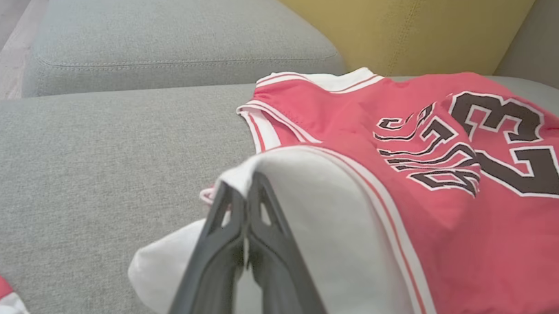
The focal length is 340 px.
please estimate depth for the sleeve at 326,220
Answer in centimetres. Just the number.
12.3
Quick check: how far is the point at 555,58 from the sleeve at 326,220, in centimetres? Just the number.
77.8
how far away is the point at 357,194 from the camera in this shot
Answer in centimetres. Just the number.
12.6
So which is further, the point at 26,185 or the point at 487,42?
point at 487,42
